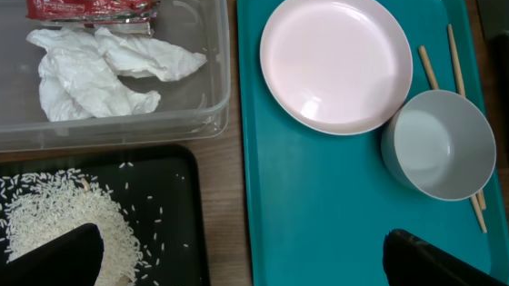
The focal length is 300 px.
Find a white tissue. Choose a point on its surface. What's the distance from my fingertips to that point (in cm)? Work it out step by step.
Where the fingertips would meet: pixel (241, 240), depth ≈ 9.5 cm
White tissue: pixel (139, 56), depth ≈ 29.7 cm
Forward = object depth − fingertip depth = 29.7 − 9.5 = 20.2 cm
Right of the fingertips ≈ -10.5 cm
Down from the fingertips ≈ -11.4 cm
Distance = √(forward² + right² + down²) = √(20.2² + (-10.5)² + (-11.4)²) = 25.5 cm
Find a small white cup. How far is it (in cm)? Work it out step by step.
Location: (438, 144)
Edge pixels: (414, 187), (471, 103)
Apparent size = √((471 − 414)² + (187 − 103)²) = 102 px
True size ≈ 11.4 cm
Depth = focal length × true size ÷ apparent size = 300 × 11.4 ÷ 102 = 33.5 cm
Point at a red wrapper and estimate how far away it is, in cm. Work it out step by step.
Location: (111, 8)
Edge pixels: (26, 3), (151, 11)
Apparent size = √((151 − 26)² + (11 − 3)²) = 125 px
True size ≈ 12.2 cm
Depth = focal length × true size ÷ apparent size = 300 × 12.2 ÷ 125 = 29.3 cm
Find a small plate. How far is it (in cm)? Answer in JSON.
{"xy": [335, 52], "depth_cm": 37.0}
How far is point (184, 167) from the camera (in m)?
0.328
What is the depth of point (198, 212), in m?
0.320
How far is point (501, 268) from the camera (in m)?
0.340
